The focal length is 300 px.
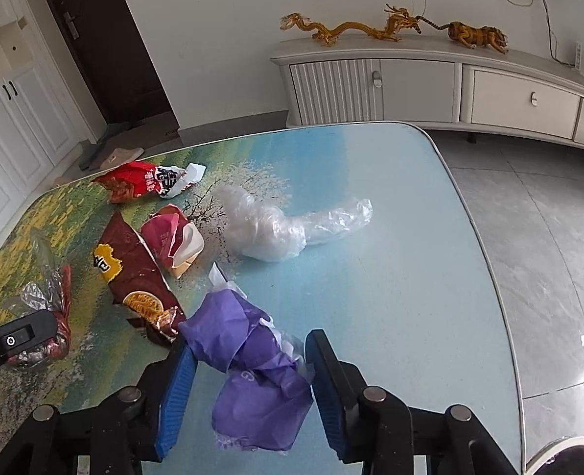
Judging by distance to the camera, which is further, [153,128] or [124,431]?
[153,128]

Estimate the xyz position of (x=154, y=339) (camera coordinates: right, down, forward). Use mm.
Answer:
(-78, 59, 154)

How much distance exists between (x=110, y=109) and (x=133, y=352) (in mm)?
2436

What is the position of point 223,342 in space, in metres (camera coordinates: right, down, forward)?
(-0.024, 0.037, 0.100)

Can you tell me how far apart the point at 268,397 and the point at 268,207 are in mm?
111

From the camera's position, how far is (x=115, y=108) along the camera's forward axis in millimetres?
1899

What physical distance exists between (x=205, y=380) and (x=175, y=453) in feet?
0.143

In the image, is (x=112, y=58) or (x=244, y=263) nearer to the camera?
(x=244, y=263)

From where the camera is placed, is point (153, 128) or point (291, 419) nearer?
point (291, 419)

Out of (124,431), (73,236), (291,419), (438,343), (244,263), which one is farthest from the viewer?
(73,236)

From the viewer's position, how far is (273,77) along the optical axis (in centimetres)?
116.0

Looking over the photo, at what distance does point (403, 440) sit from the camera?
0.187 feet

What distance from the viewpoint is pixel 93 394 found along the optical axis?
5.42 inches

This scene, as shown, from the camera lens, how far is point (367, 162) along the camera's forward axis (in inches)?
9.65

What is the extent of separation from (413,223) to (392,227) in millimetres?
16

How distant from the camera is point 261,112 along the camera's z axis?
1.305 meters

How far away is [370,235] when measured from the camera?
190 millimetres

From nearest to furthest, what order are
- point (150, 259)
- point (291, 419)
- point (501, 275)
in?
point (291, 419) < point (150, 259) < point (501, 275)

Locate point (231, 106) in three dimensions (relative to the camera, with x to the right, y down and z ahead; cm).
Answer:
(-26.4, -61.4, 128.7)

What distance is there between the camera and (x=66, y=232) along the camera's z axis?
0.888 feet

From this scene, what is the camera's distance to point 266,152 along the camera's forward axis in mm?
282

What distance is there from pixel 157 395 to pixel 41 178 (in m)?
2.245

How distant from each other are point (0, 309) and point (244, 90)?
4.123 ft
